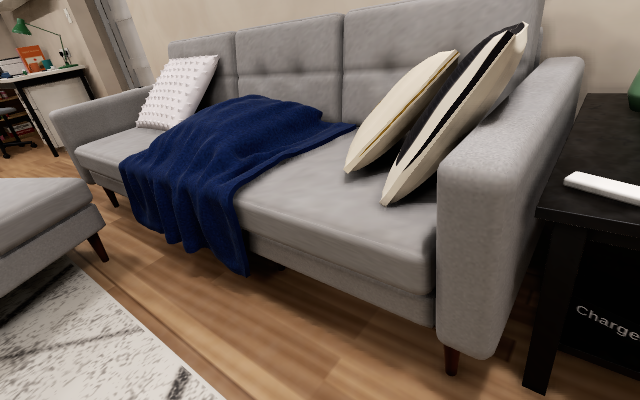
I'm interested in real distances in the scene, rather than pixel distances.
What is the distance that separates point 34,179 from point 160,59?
1.423 metres

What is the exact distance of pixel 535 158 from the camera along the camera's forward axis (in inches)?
22.42

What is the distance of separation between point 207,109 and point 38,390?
39.43 inches

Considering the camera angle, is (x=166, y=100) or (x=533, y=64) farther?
(x=166, y=100)

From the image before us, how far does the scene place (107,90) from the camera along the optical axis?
131.32 inches

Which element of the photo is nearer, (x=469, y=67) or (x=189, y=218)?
(x=469, y=67)

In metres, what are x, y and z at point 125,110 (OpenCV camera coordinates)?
(-1.113, -0.512, 1.954)

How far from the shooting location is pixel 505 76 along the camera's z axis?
1.899 feet

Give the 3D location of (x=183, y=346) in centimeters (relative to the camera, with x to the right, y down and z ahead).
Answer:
(-41.1, 44.1, 102.9)

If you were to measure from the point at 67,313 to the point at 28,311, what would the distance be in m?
0.185

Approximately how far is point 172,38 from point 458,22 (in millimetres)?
1950

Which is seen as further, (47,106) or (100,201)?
(47,106)

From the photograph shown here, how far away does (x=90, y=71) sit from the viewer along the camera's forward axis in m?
3.355

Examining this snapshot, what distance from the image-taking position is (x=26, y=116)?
182.52 inches

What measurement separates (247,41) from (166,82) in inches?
20.19

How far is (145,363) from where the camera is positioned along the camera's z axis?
98.9 centimetres

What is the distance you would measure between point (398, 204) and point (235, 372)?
0.630 meters

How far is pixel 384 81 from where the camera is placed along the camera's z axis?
1210mm

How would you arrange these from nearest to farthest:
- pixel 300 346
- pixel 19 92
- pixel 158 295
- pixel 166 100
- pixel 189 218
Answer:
pixel 300 346 < pixel 189 218 < pixel 158 295 < pixel 166 100 < pixel 19 92

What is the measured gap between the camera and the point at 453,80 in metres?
0.603

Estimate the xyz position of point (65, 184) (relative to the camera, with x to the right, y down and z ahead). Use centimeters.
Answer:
(-97.5, -5.9, 130.8)

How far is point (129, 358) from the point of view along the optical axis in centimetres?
101.4

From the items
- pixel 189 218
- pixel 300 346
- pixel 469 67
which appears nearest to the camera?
pixel 469 67
